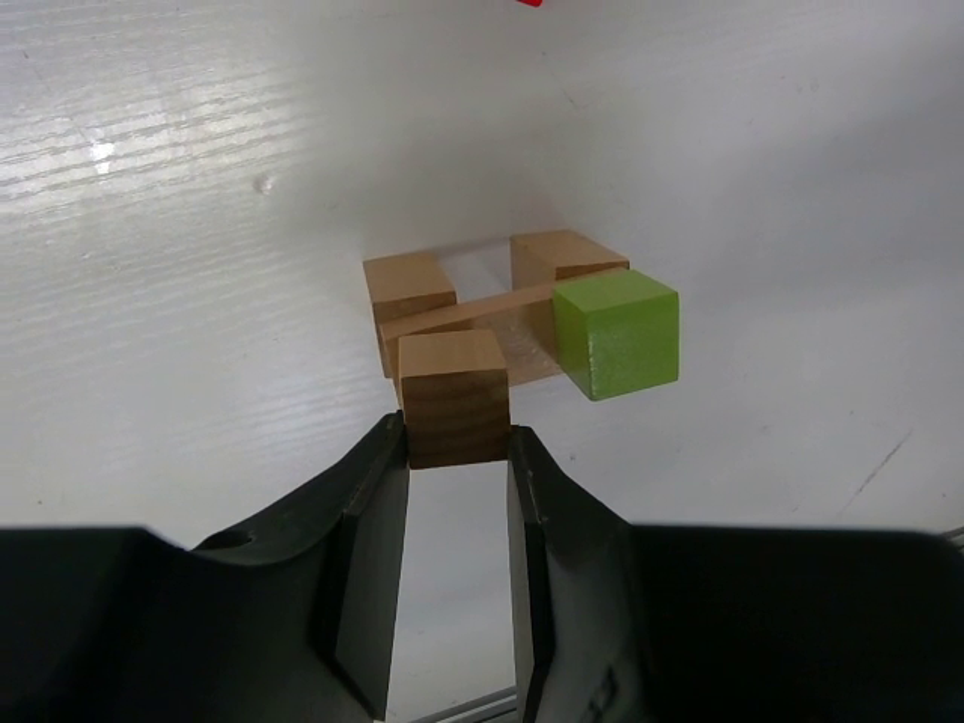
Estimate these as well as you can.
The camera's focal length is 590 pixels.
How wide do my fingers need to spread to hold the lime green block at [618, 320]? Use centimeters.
3.1
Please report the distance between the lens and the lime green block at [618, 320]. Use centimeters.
14.4
